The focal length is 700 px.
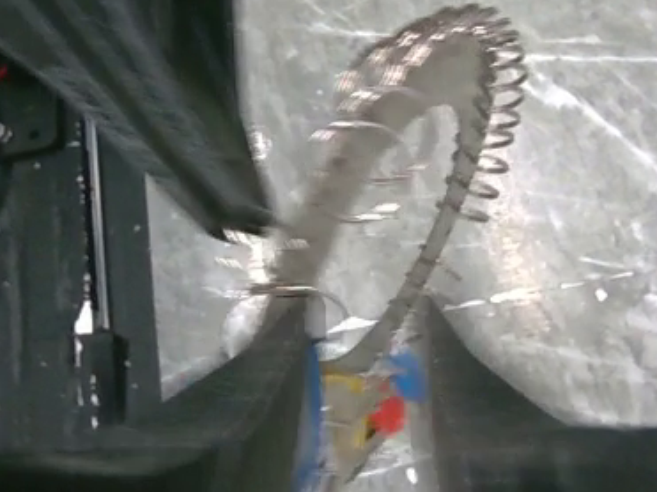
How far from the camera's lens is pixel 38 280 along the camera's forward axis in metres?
0.440

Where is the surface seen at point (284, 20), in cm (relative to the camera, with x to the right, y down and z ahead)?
(-2.9, -14.9, 45.7)

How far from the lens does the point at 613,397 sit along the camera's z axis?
0.362 meters

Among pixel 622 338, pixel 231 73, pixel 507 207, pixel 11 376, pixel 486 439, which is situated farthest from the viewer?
pixel 11 376

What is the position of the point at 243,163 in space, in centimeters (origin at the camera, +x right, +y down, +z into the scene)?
(-1.7, -1.6, 14.0)

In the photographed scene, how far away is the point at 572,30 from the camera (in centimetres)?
41.7

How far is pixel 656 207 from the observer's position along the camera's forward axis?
0.382 m

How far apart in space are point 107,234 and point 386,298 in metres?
0.180

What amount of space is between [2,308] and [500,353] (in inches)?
11.72

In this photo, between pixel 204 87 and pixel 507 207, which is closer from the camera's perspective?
pixel 204 87

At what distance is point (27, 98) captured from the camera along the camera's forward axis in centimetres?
46.7

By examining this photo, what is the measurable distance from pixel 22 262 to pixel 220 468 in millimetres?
414

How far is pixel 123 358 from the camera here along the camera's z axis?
42.4 centimetres

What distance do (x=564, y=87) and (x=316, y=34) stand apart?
0.161 m

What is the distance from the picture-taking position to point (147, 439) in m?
0.077

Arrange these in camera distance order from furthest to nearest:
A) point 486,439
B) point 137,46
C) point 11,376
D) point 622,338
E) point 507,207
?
point 11,376 → point 507,207 → point 622,338 → point 137,46 → point 486,439

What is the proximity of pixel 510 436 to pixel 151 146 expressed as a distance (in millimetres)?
86

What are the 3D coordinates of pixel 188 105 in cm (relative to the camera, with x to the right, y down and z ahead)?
(-2.5, -2.6, 12.9)

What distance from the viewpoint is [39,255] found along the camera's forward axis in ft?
1.458

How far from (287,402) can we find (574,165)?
333 mm

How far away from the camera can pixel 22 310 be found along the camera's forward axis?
17.21 inches

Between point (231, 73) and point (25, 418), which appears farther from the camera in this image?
point (25, 418)

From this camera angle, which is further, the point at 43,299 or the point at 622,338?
the point at 43,299
